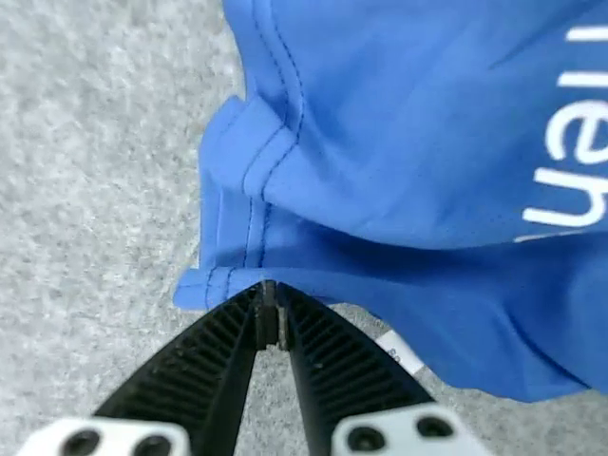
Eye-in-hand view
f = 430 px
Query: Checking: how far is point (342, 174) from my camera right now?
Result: Roughly 11.6 cm.
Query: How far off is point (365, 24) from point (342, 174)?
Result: Around 3.7 cm, point to point.
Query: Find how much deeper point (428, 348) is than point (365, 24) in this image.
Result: 2.7 cm more distance.
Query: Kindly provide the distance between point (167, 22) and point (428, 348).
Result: About 12.8 cm.
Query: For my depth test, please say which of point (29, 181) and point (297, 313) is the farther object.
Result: Point (29, 181) is farther.
